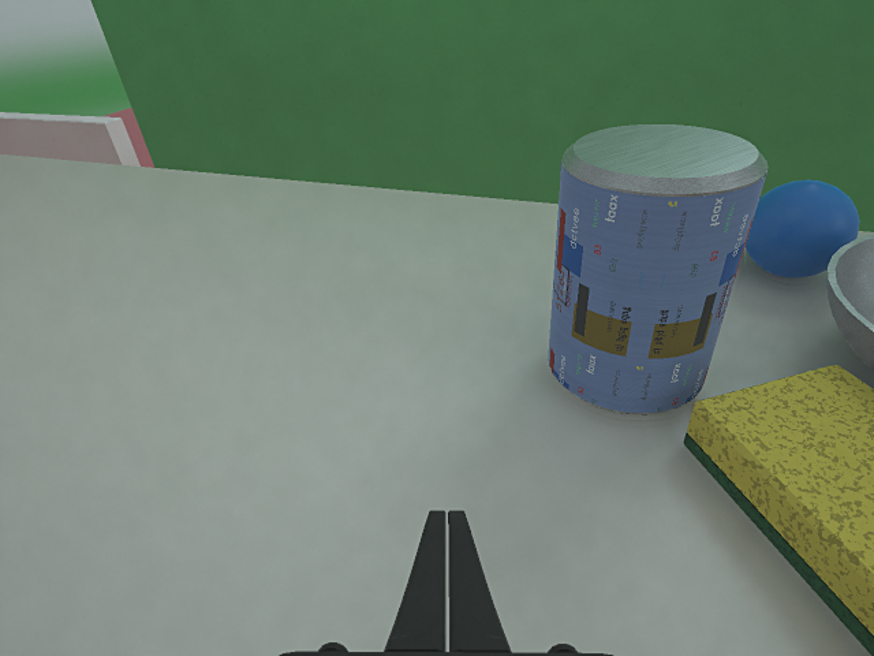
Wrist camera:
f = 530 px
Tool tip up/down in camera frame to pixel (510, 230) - Up.
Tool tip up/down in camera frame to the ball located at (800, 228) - Up.
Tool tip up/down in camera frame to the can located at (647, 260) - Up.
